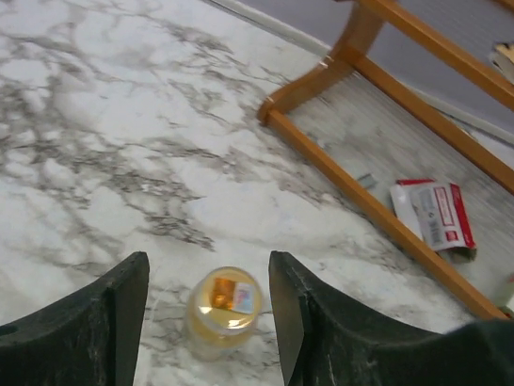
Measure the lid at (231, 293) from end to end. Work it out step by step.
Actual span ≈ 3.8 cm
Endpoints: (210, 326), (246, 272)
Span in the image = √((246 − 210)² + (326 − 272)²) = 65 px
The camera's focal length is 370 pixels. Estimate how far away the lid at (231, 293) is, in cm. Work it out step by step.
Depth = focal length × actual span ÷ span in the image = 370 × 3.8 ÷ 65 = 21.6 cm
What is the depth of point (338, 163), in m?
0.41
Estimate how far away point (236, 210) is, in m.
0.36
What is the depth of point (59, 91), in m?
0.40
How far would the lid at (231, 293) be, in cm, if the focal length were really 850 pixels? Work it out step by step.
Depth = focal length × actual span ÷ span in the image = 850 × 3.8 ÷ 65 = 49.7 cm
